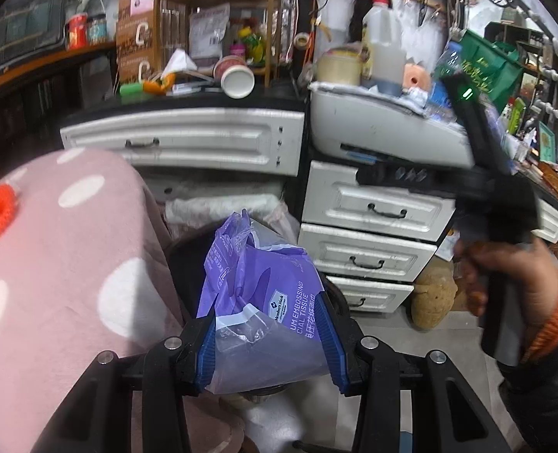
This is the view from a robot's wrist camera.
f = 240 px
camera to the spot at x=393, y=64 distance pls Roughly 36.7 centimeters
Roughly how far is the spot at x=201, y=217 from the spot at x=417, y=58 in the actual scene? Roughly 93.3 centimeters
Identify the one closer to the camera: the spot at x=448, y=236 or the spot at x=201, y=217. The spot at x=201, y=217
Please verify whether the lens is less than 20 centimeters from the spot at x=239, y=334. Yes
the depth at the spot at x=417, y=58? Roughly 59.9 centimeters
